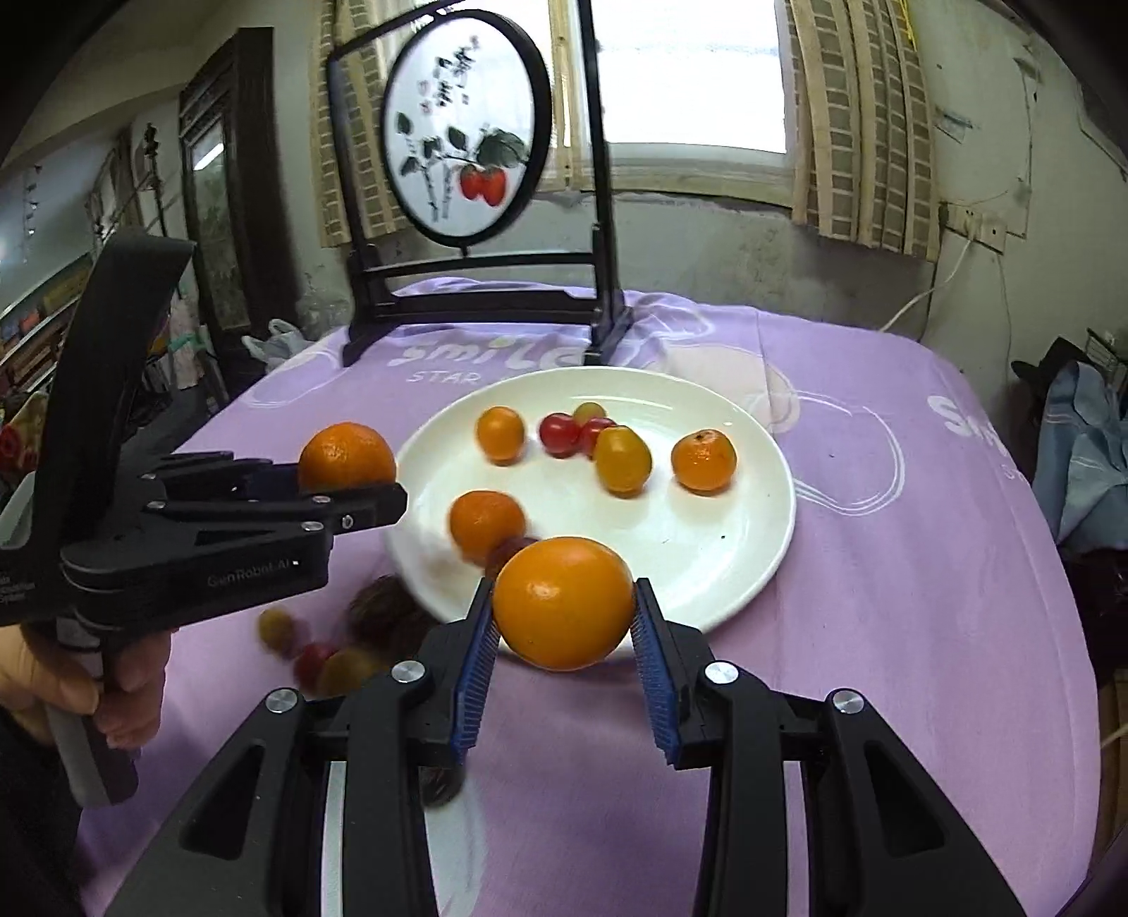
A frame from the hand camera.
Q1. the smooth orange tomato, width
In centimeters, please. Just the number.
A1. 3.7

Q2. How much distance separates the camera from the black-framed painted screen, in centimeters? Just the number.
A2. 34.3

